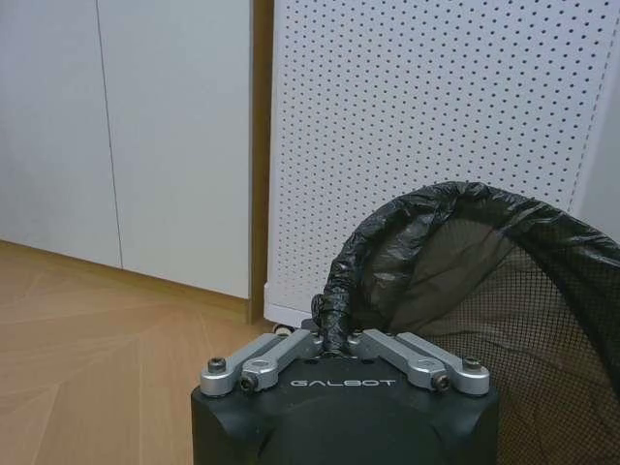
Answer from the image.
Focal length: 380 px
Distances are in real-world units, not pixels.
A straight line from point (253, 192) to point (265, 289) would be 0.217 meters long.
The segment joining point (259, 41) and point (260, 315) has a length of 0.631 meters.
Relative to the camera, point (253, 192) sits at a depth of 0.838 meters.
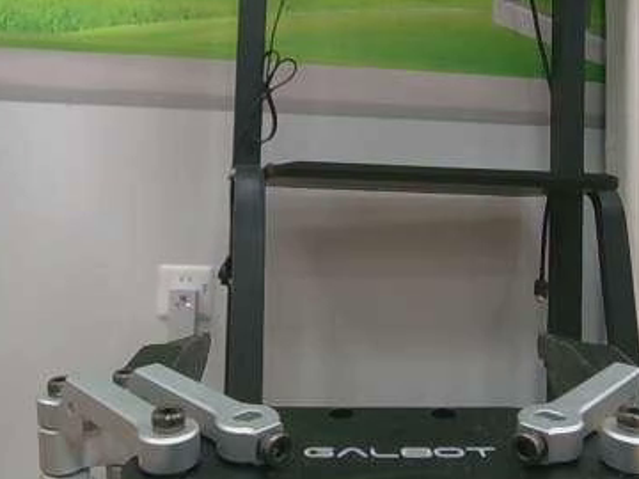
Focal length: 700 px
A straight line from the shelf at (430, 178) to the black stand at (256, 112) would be 0.284 meters long.
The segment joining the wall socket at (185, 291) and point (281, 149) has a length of 0.278 meters.
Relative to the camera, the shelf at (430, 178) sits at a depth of 0.894 meters.
